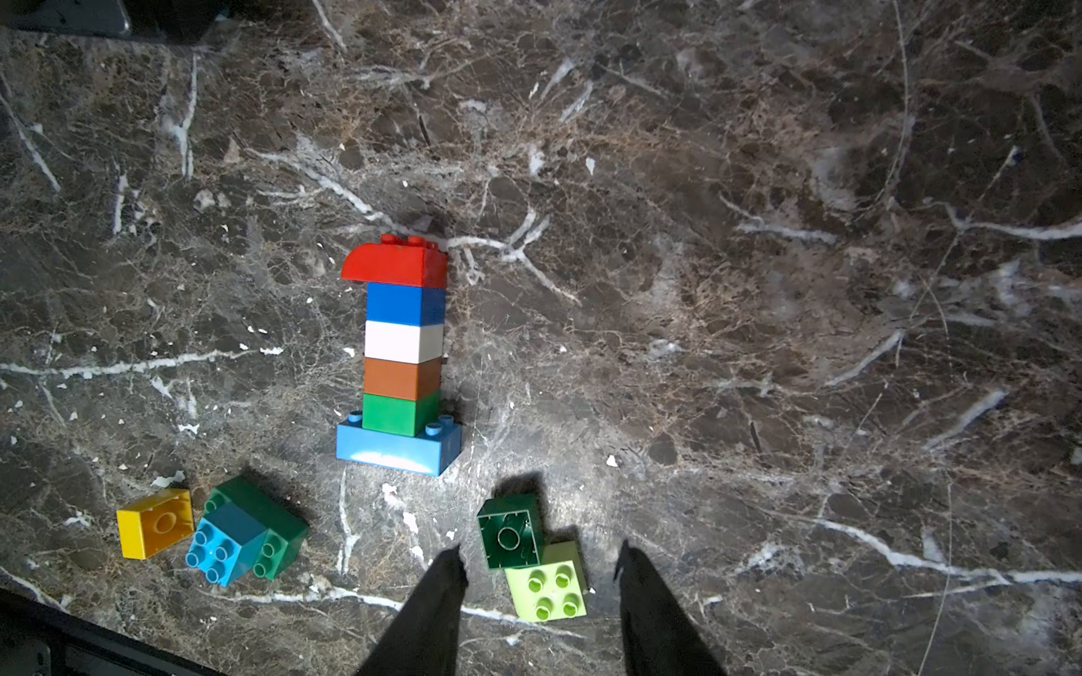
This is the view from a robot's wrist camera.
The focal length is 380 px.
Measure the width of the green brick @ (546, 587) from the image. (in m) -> I'd put it at 0.045 meters.
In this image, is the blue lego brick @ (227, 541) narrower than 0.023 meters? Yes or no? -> no
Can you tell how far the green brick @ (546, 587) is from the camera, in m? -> 0.220 meters or so.
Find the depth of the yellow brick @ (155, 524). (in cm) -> It's about 26.2 centimeters away.
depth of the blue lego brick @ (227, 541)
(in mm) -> The depth is 234 millimeters.
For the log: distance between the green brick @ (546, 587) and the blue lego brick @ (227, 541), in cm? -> Somewhere around 19.9 centimeters.
